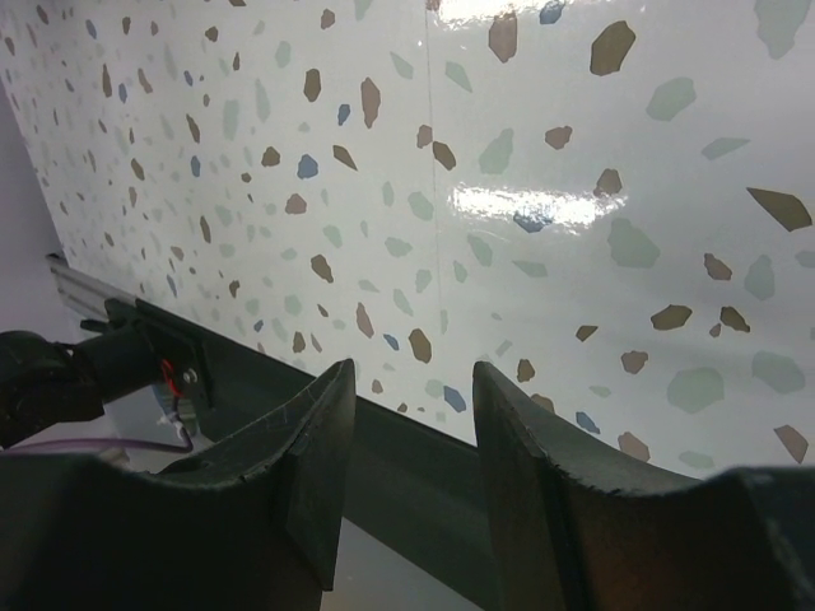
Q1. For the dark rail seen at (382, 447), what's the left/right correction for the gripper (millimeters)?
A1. 20 millimetres to the left

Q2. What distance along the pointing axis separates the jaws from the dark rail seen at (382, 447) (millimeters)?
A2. ~52 millimetres

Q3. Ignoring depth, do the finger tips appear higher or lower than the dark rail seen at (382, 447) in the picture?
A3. higher

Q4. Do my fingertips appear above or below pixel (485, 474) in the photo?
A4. above

